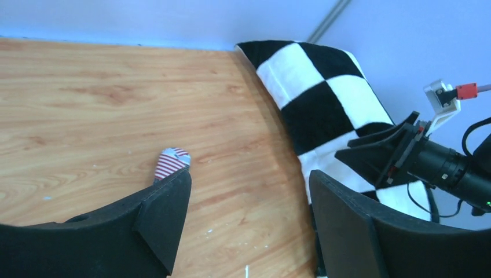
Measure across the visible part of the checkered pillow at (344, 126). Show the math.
True size ~ 25.3 cm
Endpoints: (295, 150), (383, 108)
Size in pixels = sqrt((383 - 295)**2 + (150 - 108)**2) = 98 px
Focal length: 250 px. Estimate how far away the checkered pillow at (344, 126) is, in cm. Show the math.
Depth = focal length * true size / size in pixels = 250 * 25.3 / 98 = 64.5 cm
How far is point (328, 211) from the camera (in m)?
0.112
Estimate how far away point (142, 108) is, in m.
0.551
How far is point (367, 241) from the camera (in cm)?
7.5
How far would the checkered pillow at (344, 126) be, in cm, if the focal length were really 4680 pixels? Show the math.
Depth = focal length * true size / size in pixels = 4680 * 25.3 / 98 = 1208.2 cm
